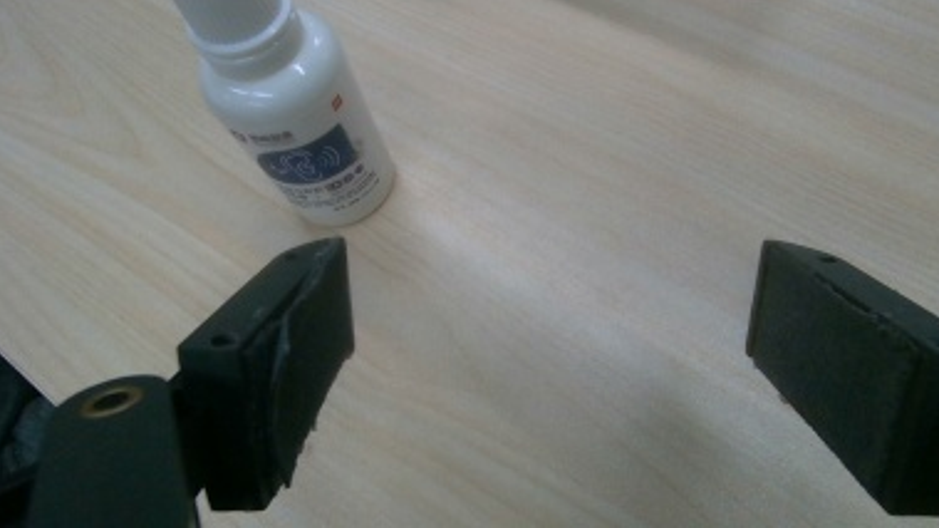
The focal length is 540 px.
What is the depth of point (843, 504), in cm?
11.1
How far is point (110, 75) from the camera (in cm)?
17.9
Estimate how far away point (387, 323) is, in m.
0.134
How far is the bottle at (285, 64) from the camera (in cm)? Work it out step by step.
Actual span ≈ 2.7 cm
Edge pixels: (207, 99), (336, 42)
Apparent span = sqrt((336 - 207)^2 + (99 - 42)^2) = 141 px
Depth = focal length * actual span / apparent span = 540 * 2.7 / 141 = 10.3 cm
